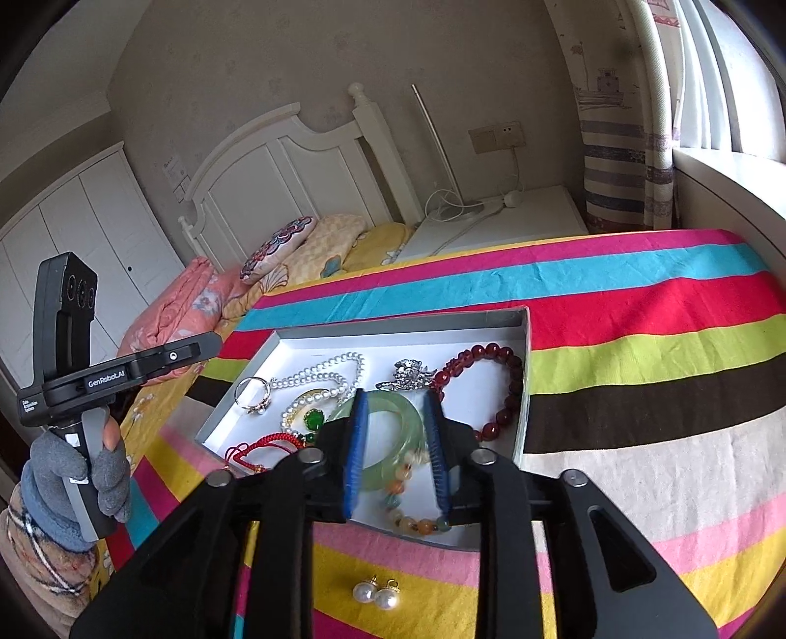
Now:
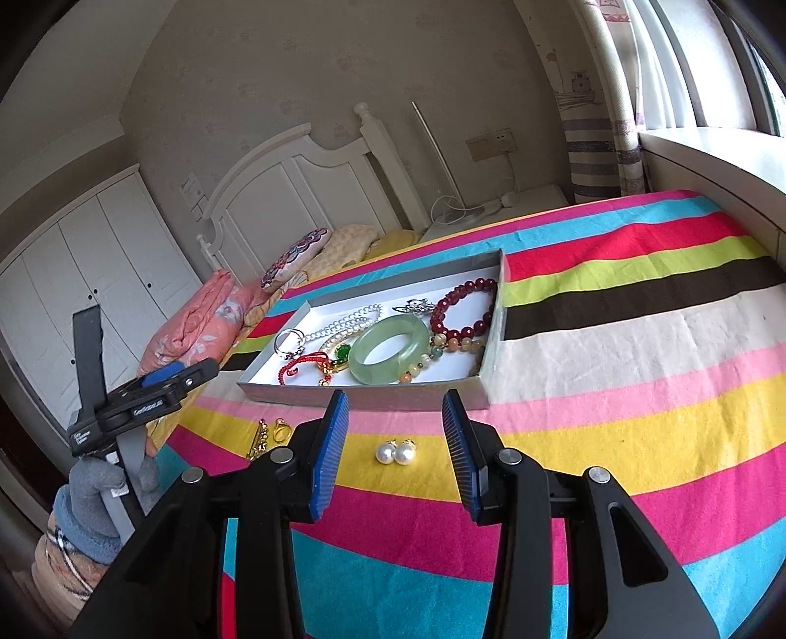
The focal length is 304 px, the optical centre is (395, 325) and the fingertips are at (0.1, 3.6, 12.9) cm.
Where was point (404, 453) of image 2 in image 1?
[386, 600]
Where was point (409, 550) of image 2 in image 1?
out of view
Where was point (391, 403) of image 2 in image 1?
[371, 524]
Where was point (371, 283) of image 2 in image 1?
[352, 324]
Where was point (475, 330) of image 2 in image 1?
[484, 434]
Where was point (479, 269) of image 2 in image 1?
[492, 327]
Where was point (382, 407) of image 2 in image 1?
[361, 527]
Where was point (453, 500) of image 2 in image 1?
out of view
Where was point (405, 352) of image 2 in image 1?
[392, 462]
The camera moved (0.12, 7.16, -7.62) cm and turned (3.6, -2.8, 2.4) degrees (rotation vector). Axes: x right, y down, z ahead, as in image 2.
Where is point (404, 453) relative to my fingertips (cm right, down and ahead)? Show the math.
Same point in image 1: (386, 600)
Lens distortion: too large to triangulate
Depth ≈ 17.5 cm
Right of the camera ≈ 0.5 cm
Down from the camera ≈ 7.9 cm
Offset = (right, down, depth) − fingertips = (0.5, 7.9, 17.5) − (0.1, 3.6, 12.9) = (0.4, 4.3, 4.6) cm
Would closing now pinch that exact spot? no
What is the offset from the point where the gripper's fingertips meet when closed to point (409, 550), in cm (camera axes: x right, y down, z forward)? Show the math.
Same point in image 1: out of view, so can't triangulate
Depth ≈ 13.0 cm
Right of the camera ≈ 0.7 cm
Down from the camera ≈ 12.1 cm
Offset = (right, down, depth) − fingertips = (0.7, 12.1, 13.0) − (0.1, 3.6, 12.9) = (0.6, 8.5, 0.1) cm
Would closing now pinch that exact spot? no
